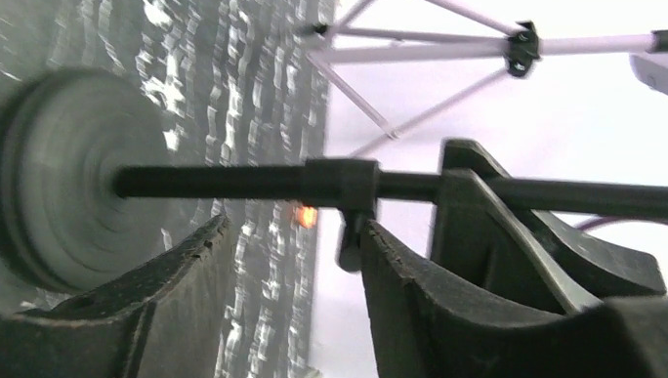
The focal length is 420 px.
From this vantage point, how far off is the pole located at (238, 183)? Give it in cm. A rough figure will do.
18cm
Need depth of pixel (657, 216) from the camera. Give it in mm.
152mm
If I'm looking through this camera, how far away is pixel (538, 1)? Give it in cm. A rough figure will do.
82cm
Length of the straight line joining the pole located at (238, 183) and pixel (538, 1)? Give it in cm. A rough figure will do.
85cm
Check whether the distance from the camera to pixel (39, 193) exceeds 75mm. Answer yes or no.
yes
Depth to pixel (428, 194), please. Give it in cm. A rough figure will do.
17cm
